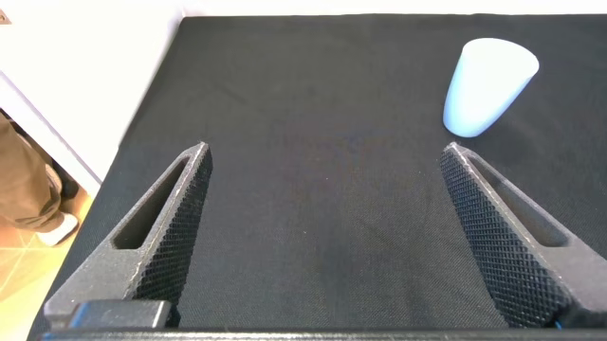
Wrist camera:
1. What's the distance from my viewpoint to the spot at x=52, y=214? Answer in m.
1.100 m
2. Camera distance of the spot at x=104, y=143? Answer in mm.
408 mm
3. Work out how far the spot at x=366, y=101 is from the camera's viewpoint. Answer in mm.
447 mm
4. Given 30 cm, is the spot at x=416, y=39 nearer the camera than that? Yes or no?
no
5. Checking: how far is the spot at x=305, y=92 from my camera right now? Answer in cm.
46.5 cm
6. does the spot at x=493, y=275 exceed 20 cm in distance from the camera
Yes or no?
no
